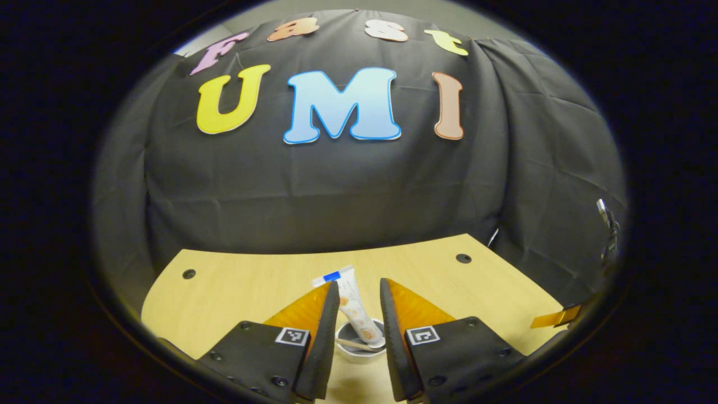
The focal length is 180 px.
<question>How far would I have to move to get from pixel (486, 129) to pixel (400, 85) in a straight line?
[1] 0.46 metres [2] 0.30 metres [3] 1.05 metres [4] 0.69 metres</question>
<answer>[1]</answer>
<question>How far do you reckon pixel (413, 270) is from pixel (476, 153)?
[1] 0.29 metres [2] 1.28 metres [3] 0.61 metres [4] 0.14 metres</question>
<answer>[3]</answer>
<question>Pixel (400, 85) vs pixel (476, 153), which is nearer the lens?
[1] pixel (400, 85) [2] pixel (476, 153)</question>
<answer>[1]</answer>
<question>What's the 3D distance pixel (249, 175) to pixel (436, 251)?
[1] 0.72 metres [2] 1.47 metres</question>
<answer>[1]</answer>
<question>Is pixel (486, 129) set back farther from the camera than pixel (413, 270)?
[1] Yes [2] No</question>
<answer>[1]</answer>
